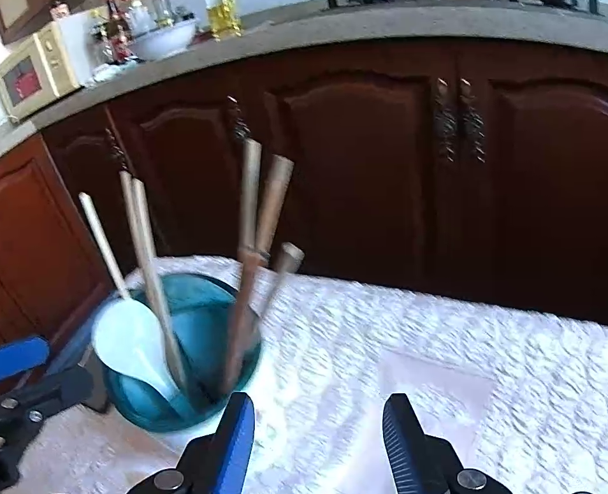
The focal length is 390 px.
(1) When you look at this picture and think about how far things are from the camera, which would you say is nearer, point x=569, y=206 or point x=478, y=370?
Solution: point x=478, y=370
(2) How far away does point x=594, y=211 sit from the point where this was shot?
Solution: 22.1 inches
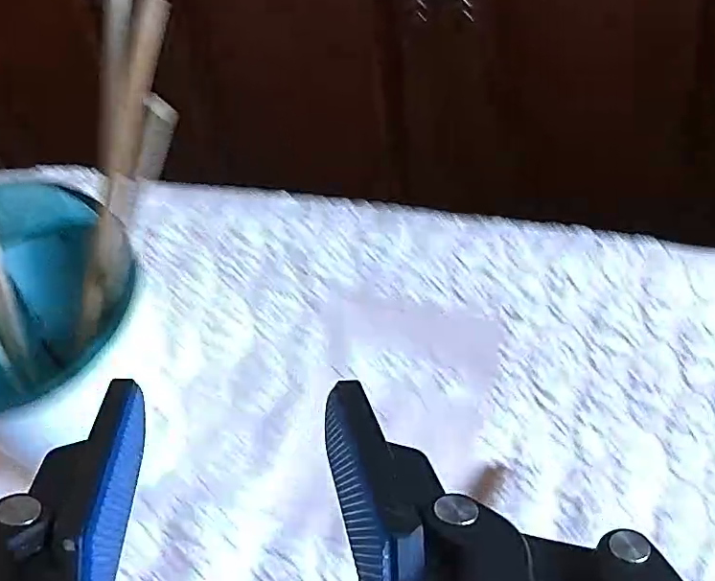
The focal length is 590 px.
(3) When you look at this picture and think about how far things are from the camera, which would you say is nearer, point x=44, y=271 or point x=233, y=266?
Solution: point x=44, y=271
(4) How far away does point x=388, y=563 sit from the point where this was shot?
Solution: 3.1 inches
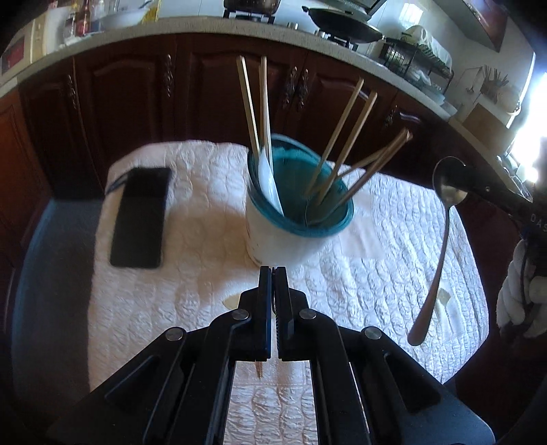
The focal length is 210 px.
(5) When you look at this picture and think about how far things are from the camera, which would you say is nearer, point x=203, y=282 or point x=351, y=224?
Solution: point x=203, y=282
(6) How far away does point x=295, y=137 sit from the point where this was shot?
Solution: 29.6 inches
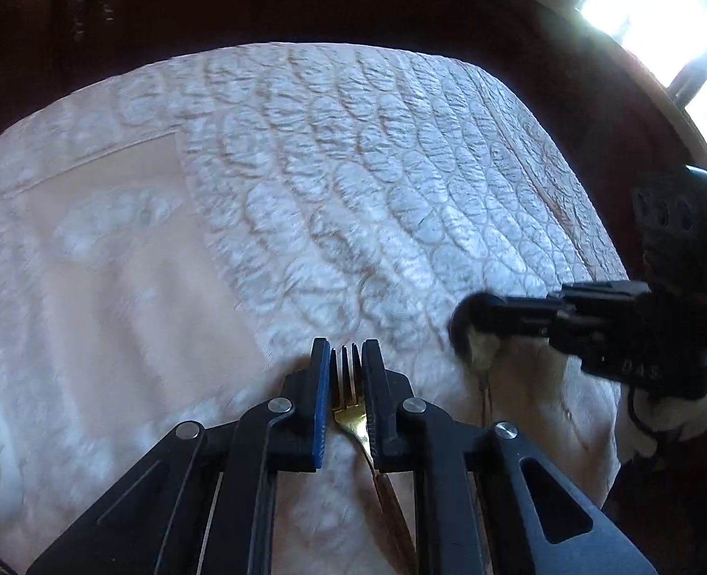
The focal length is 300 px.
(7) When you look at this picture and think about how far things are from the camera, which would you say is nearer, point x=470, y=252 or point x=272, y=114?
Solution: point x=272, y=114
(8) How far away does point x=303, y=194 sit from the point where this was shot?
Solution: 6.2 inches
